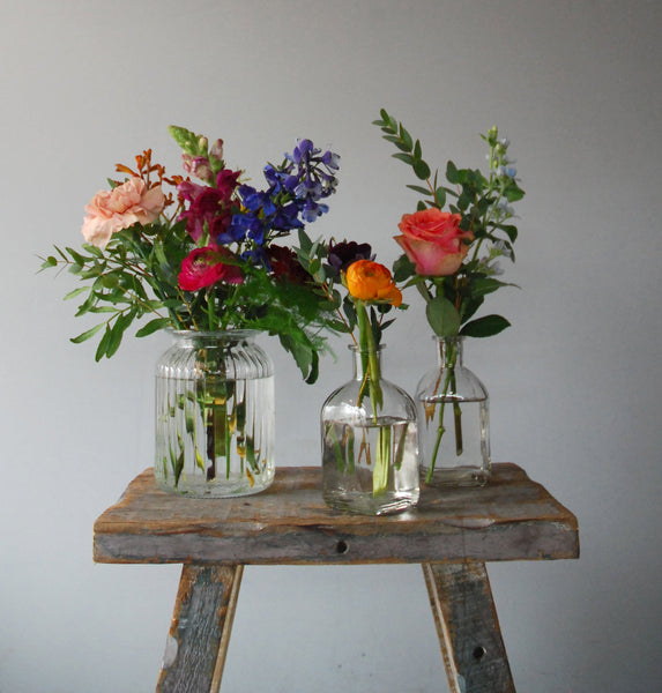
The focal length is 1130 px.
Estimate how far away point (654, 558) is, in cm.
122.4
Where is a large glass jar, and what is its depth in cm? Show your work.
Location: (215, 415)
Edge pixels: (214, 497), (215, 332)
Apparent size = √((215 − 214)² + (497 − 332)²) = 165 px
Physical size ≈ 14.1 cm
Distance from the camera = focal length × physical size / apparent size = 1130 × 14.1 / 165 = 96.6 cm
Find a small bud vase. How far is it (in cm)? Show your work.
Location: (370, 442)
Edge pixels: (365, 351), (372, 514)
Apparent size = √((372 − 365)² + (514 − 351)²) = 163 px
Physical size ≈ 13.3 cm
Distance from the camera = focal length × physical size / apparent size = 1130 × 13.3 / 163 = 92.2 cm
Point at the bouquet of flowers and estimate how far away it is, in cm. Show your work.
Location: (454, 247)
Edge pixels: (430, 476), (482, 136)
Apparent size = √((482 − 430)² + (476 − 136)²) = 344 px
Physical size ≈ 29.0 cm
Distance from the camera = focal length × physical size / apparent size = 1130 × 29.0 / 344 = 95.3 cm
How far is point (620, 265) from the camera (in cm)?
121.9
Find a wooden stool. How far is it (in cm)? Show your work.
Location: (336, 541)
Edge pixels: (97, 558), (575, 554)
Apparent size = √((575 − 97)² + (558 − 554)²) = 478 px
Physical size ≈ 37.8 cm
Distance from the camera = focal length × physical size / apparent size = 1130 × 37.8 / 478 = 89.4 cm
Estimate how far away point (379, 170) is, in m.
1.223
